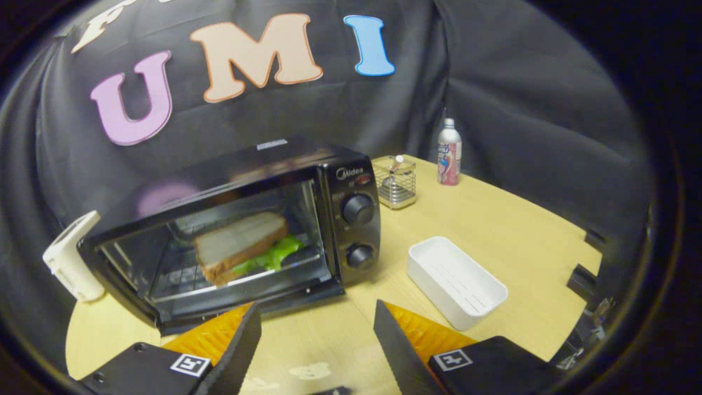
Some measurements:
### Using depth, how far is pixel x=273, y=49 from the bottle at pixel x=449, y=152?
About 55.4 centimetres

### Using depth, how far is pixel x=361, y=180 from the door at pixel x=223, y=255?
About 15.4 centimetres

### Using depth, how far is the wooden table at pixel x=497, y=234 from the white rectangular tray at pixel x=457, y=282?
About 18.9 centimetres

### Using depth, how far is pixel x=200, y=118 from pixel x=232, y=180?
About 48.8 centimetres

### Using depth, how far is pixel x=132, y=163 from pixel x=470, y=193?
About 90.9 centimetres

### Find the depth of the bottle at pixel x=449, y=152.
About 49.5 centimetres

